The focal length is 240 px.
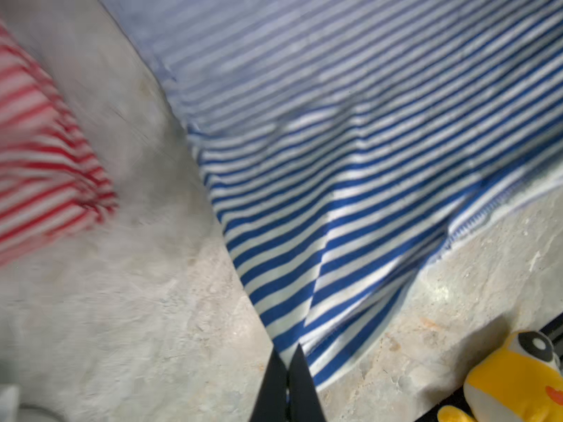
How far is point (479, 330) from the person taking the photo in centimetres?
26.3

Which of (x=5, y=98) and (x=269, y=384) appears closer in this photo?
(x=269, y=384)

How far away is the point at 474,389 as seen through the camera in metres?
0.24

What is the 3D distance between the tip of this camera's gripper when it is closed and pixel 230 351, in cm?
14.4

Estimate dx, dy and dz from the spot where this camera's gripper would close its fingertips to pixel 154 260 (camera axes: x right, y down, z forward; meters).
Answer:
(-0.102, -0.015, 0.098)

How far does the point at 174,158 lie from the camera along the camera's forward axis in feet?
0.60

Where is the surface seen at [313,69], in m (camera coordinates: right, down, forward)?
(0.023, -0.095, 0.172)

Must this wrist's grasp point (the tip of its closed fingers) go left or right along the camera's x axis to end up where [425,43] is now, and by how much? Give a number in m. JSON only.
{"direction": "right", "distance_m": 0.108}

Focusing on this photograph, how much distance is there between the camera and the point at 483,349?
267 mm

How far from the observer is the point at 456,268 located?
0.805 ft

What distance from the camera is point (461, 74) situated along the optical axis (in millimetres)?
178

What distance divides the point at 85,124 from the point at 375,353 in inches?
12.40

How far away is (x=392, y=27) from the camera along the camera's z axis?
0.18m

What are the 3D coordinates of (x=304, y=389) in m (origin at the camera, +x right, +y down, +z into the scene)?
(0.007, 0.048, 0.066)

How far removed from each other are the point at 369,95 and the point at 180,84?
137 mm

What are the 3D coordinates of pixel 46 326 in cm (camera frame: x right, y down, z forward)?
(-18.0, 8.3, 18.3)

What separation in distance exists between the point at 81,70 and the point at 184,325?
0.635 ft

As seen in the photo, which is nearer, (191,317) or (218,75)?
(218,75)

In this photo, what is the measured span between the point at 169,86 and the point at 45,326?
195 millimetres

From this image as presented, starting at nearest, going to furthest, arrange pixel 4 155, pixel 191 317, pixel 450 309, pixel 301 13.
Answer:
pixel 4 155 → pixel 301 13 → pixel 191 317 → pixel 450 309

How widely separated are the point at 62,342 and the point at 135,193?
12.5 centimetres

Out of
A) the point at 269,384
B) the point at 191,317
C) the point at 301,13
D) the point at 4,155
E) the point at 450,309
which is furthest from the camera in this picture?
the point at 450,309

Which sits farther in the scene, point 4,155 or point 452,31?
point 452,31

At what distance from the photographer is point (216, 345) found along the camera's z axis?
20.9cm

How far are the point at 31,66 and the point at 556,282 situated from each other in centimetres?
52.1

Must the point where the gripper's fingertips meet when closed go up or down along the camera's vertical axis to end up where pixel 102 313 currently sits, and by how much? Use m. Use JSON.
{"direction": "down", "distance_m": 0.024}

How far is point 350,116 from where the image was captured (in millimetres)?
171
